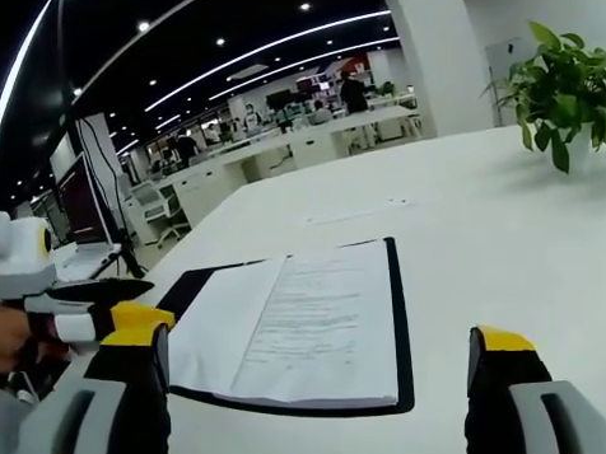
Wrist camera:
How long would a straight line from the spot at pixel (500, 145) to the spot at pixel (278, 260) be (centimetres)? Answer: 82.1
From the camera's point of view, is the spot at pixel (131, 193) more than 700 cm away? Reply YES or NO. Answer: NO
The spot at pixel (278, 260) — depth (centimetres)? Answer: 51.7
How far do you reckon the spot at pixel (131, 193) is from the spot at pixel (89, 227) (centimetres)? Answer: 317.3
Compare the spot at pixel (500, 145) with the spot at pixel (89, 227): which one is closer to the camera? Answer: spot at pixel (89, 227)
